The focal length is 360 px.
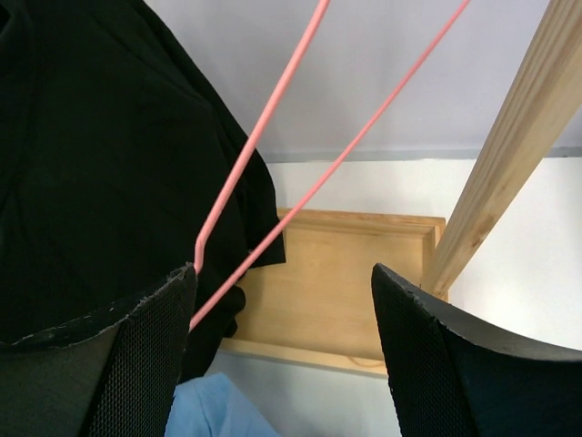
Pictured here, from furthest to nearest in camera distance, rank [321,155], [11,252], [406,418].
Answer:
[321,155]
[11,252]
[406,418]

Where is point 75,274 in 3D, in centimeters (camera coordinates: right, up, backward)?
(-15.3, -3.8, -25.2)

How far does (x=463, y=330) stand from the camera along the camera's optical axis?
83 millimetres

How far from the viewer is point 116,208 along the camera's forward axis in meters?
0.294

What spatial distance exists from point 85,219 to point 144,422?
20.9 centimetres

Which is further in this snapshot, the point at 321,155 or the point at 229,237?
the point at 321,155

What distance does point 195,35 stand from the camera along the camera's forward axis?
52.7 cm

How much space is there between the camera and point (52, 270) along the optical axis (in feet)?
0.775

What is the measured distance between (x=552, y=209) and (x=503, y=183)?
45.5cm

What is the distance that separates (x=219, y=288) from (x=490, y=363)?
0.409 m

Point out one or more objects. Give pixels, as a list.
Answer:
- hanger (265, 118)

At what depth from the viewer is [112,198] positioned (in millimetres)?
291

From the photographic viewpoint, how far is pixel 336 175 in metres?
0.682

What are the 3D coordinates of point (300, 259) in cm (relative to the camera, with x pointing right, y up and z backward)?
(1.6, -6.3, -60.1)

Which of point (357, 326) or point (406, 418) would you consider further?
point (357, 326)

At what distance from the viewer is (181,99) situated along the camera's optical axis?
395mm

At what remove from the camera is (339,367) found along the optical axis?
18.36 inches

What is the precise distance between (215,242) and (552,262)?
1.644ft
